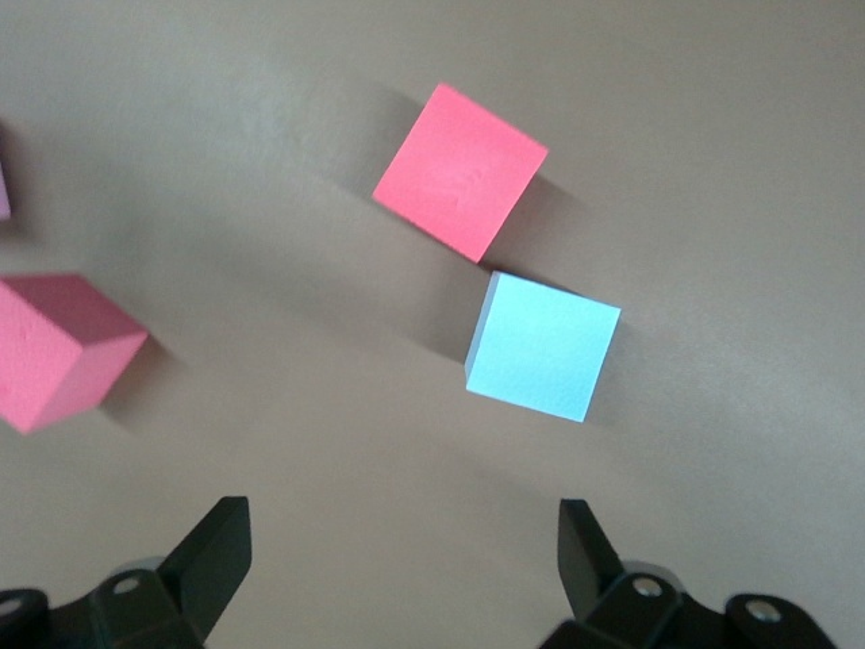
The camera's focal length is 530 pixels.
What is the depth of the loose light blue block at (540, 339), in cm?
25.9
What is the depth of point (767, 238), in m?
0.30
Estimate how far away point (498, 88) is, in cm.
29.6
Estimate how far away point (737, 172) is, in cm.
29.5
